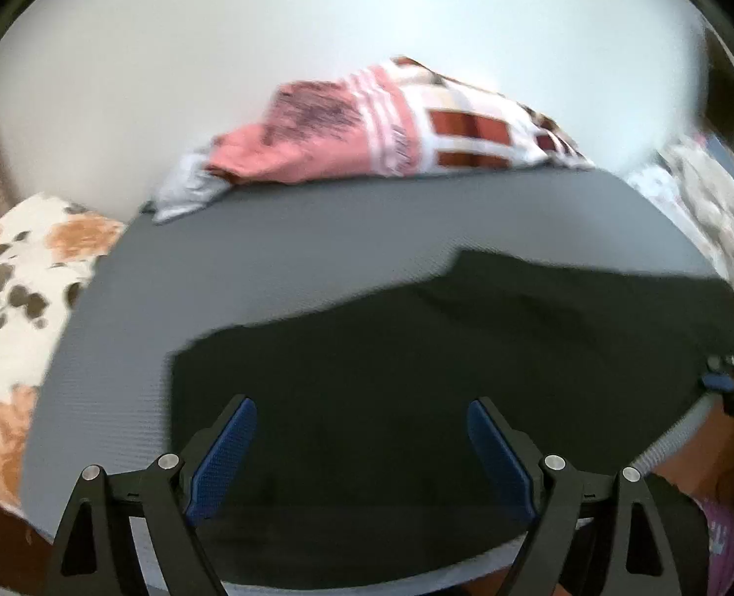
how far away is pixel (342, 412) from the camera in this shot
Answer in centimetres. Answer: Approximately 18.1 centimetres.
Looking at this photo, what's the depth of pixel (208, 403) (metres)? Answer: Somewhere near 0.174 metres.
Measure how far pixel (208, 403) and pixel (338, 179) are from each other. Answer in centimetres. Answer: Estimated: 40.5 centimetres.
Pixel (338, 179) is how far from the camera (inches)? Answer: About 18.6 inches from the camera.
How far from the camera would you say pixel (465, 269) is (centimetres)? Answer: 26.9 centimetres, roughly.
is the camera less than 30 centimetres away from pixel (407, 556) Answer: Yes.
